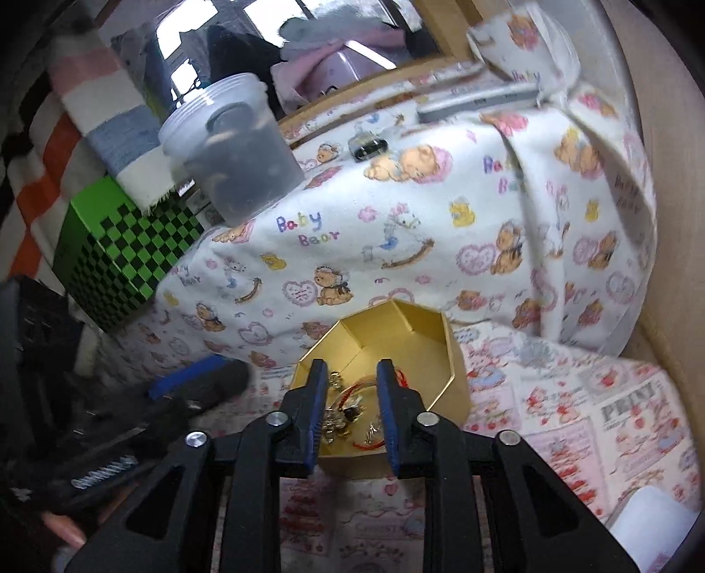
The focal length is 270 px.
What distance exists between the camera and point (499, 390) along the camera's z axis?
157mm

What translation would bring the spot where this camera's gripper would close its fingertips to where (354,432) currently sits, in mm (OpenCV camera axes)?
(0, 60, 46)

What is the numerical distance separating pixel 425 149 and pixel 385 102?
0.120 m

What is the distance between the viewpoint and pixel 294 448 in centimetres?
6.9

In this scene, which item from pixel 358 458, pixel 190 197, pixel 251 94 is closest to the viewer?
pixel 358 458

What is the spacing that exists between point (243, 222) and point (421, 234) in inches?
5.09

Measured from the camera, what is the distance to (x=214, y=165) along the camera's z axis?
0.160 meters

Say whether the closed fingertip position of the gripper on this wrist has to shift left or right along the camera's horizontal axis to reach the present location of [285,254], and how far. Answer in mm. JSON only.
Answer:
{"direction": "left", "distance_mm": 48}

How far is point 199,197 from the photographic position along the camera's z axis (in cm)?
27.8

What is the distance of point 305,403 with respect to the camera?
88mm

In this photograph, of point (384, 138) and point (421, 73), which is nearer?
point (384, 138)

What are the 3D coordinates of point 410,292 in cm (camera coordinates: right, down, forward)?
(4.2, -0.4, 19.7)

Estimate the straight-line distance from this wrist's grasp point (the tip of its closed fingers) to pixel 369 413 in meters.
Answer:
0.072

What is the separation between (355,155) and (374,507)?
0.726 feet

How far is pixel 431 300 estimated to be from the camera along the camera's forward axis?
0.199 metres

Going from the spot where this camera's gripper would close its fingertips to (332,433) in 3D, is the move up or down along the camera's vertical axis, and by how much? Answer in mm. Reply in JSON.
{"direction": "down", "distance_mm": 63}

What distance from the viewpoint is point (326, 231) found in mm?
163

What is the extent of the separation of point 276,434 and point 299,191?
151 mm

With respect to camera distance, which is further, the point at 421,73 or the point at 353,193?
the point at 421,73

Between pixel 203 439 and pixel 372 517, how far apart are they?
12.0 cm

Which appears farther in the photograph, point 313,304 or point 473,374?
point 313,304

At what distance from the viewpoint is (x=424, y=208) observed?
0.481 ft

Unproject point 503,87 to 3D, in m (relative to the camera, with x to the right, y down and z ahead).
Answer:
(0.106, -0.148, 0.125)

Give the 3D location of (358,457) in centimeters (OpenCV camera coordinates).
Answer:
(0.3, 8.1, 12.0)

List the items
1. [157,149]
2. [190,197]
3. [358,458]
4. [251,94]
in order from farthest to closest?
[190,197] → [157,149] → [251,94] → [358,458]

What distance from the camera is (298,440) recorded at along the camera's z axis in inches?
2.84

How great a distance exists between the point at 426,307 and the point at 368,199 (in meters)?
0.081
